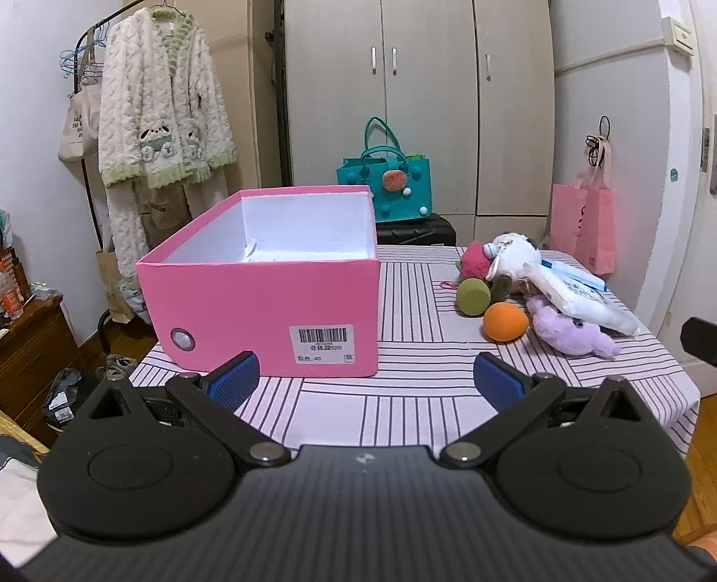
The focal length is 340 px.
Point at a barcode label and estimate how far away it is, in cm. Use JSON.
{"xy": [324, 343], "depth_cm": 26.7}
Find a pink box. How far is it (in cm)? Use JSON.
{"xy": [265, 309], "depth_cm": 25.1}
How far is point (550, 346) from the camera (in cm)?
30.3
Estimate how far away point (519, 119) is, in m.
1.10
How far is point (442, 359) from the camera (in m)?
0.30
